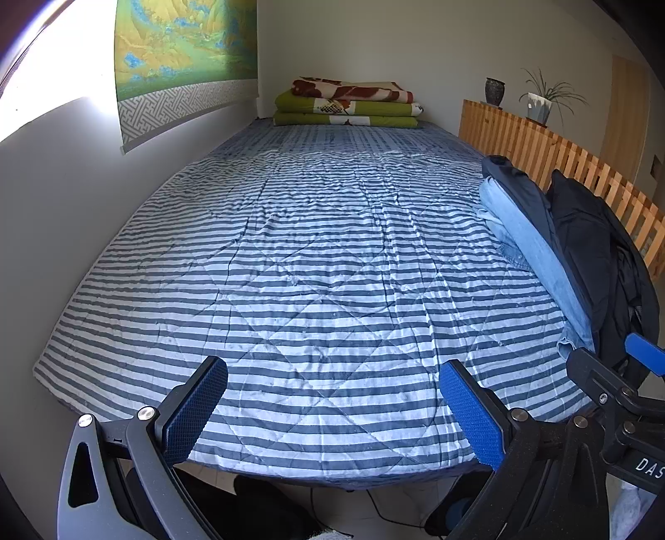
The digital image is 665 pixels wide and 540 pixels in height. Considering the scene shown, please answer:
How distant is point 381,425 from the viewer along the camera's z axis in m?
0.244

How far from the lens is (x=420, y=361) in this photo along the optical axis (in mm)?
299

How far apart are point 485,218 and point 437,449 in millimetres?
518

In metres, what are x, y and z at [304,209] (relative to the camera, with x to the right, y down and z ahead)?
(-0.055, -0.157, 0.576)

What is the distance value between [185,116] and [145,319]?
0.843 metres

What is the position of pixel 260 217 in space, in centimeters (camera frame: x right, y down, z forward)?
(-15.4, -14.0, 56.3)

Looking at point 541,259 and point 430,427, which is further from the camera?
point 541,259

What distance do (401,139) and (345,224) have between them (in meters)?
0.866

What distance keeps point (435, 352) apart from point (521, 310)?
0.645 feet

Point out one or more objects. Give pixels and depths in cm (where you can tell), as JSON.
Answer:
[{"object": "wooden slatted rail", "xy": [540, 154]}, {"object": "striped quilt", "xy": [312, 249], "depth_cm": 47.1}, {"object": "plant", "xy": [540, 104]}, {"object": "wall hanging", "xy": [183, 62]}]

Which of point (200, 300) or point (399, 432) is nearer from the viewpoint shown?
point (399, 432)

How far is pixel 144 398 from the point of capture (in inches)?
10.25

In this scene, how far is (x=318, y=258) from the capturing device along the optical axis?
451 mm

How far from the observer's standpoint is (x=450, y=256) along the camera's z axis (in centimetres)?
44.8

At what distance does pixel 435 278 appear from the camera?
0.406m

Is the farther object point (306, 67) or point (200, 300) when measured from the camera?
point (306, 67)

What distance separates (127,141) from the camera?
19.88 inches

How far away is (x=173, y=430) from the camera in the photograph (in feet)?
0.208
